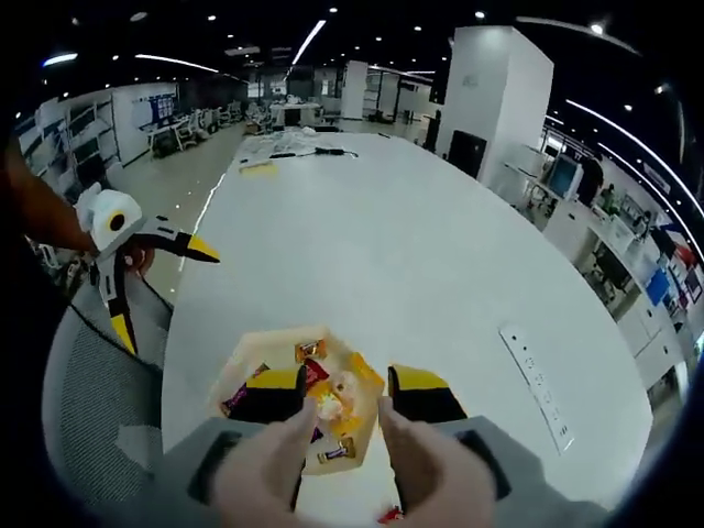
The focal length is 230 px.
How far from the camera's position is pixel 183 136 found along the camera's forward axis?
367.4cm

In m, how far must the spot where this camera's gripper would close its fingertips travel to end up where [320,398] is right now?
0.153

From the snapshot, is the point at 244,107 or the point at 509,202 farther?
the point at 244,107

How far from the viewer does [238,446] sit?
4.3 cm

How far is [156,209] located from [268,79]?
517.2 centimetres

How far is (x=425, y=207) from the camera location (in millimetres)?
681

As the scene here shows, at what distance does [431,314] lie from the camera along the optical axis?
0.381m

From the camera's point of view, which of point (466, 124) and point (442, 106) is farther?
point (442, 106)

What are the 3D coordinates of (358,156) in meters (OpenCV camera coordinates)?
(0.041, -0.520, 1.020)

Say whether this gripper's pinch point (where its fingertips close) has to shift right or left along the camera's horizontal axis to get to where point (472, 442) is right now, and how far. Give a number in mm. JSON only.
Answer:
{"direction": "right", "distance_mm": 26}

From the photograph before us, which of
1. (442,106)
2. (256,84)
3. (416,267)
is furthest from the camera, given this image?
(256,84)

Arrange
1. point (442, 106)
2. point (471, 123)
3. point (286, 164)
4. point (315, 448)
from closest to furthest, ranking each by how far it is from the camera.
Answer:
point (315, 448) → point (286, 164) → point (471, 123) → point (442, 106)

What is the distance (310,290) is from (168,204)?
294.1 cm

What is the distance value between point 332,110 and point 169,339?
660.0 cm

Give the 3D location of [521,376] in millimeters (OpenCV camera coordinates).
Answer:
(300, 193, 286)

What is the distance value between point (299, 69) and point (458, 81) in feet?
15.614

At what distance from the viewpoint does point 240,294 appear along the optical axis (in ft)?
1.213

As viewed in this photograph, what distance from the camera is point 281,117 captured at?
4.165 meters

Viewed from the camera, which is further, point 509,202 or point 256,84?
point 256,84

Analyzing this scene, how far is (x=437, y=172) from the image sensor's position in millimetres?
1007

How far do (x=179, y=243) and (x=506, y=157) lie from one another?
3113 mm

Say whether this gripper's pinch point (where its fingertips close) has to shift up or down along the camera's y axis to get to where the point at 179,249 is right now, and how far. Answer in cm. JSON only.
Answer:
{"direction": "up", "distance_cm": 7.8}

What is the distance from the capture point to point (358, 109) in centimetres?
531.6

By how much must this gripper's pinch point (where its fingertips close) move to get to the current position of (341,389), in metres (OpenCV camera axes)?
(-0.021, 0.094, 0.123)

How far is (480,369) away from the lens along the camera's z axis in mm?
302

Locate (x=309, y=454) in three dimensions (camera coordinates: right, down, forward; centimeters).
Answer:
(-4.5, 21.6, 19.7)

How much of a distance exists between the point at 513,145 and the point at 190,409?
10.779 feet
